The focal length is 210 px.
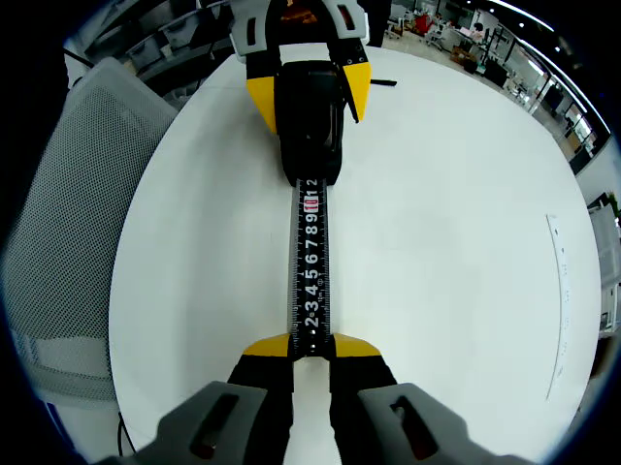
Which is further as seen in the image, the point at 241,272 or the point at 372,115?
the point at 372,115

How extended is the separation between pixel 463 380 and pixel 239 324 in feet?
0.608

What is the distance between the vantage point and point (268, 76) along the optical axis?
0.106 metres

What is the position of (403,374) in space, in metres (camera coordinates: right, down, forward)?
(0.063, 0.095, 0.112)

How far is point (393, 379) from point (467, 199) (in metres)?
0.182

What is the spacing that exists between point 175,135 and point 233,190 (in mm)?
154

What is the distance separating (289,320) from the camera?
128 mm

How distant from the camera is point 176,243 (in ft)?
0.485

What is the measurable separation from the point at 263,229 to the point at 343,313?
8.4 centimetres

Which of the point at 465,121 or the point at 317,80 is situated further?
the point at 465,121

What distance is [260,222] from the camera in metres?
0.152

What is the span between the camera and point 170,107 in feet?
0.717

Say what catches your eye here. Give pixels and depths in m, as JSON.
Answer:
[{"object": "blade", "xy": [310, 263], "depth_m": 0.130}]

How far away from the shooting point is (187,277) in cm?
13.8

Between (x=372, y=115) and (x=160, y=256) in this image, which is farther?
(x=372, y=115)

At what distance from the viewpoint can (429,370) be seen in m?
0.111

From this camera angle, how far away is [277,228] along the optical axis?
0.151 m

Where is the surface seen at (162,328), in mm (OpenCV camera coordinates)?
(-124, 73, 123)
